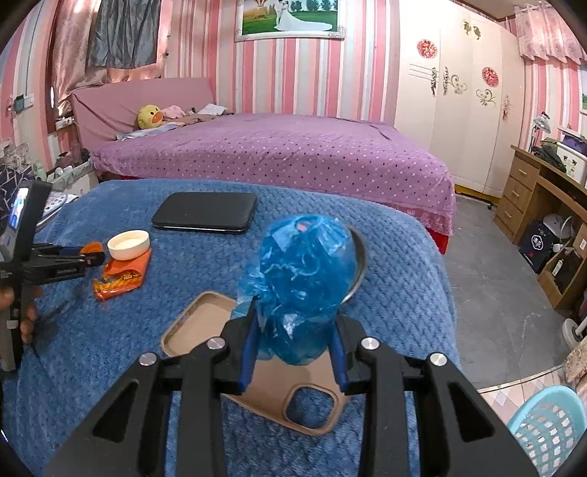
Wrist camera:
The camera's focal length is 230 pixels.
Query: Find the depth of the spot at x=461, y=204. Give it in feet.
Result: 5.7 ft
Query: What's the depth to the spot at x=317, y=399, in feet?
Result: 0.4 ft
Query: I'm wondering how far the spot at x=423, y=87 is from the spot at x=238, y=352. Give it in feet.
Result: 7.8 ft
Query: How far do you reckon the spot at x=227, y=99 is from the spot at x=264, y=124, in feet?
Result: 5.5 ft
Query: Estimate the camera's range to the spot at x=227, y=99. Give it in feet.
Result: 8.4 ft
